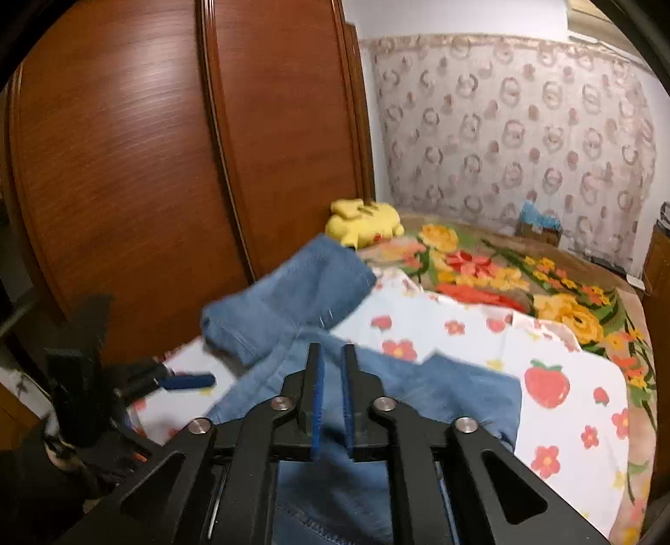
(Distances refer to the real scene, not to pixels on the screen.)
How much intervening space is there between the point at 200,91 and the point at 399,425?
3.140 feet

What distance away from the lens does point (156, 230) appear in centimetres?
69.8

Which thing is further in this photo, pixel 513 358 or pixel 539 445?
pixel 513 358

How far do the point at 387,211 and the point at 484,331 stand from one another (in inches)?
38.45

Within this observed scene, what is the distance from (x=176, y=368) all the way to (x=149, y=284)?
506mm

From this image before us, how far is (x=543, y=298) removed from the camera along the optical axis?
2.419ft

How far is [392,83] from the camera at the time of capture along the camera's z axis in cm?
165.7

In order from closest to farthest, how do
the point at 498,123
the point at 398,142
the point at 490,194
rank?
the point at 498,123 → the point at 490,194 → the point at 398,142

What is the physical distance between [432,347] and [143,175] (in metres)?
0.833

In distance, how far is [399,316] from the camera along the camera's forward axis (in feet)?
1.318

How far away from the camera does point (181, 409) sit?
0.967ft

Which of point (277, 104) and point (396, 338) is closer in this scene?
point (396, 338)

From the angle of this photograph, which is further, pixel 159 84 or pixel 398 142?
pixel 398 142

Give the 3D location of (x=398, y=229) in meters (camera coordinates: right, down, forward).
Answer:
(0.295, -0.201, 1.236)

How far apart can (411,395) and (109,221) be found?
83.2cm

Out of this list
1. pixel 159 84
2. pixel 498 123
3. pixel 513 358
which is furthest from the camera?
pixel 498 123

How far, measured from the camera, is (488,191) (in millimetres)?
1598

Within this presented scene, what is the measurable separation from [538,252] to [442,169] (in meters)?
1.029

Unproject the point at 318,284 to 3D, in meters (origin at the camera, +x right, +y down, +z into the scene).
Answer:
(-0.026, 0.019, 0.444)

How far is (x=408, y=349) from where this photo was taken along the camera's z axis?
1.127ft

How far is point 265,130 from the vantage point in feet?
2.837

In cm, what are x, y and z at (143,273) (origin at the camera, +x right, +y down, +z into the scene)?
(-59.1, -0.5, 69.6)

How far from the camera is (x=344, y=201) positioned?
1195 mm
